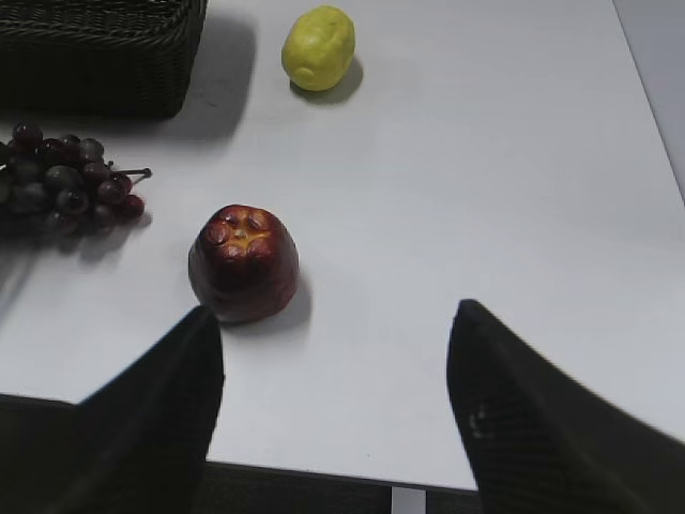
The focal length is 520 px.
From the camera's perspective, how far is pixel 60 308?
38.3cm

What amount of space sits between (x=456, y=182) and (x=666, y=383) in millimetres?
212

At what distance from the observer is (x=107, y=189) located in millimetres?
397

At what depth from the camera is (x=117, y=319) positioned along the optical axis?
379 mm

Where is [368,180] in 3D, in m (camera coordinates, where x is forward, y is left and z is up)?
(0.457, -0.021, 0.050)

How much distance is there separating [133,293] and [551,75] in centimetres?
45.1

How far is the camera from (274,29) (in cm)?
59.7

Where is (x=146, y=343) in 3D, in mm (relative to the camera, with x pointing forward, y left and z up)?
(369, 139, -74)

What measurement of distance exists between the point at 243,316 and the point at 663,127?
41.8 cm

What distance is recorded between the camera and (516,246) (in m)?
0.41

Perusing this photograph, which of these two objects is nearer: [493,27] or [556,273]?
[556,273]

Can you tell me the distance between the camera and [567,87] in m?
0.53

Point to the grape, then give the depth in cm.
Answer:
(64,183), 38.3 cm

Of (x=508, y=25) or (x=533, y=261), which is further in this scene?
(x=508, y=25)

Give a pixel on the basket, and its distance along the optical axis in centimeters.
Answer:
(97, 55), 42.1 centimeters

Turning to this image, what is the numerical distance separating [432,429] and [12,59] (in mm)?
438

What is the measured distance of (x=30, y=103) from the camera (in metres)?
0.49

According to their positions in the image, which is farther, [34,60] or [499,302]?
[34,60]

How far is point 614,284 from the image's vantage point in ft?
1.27
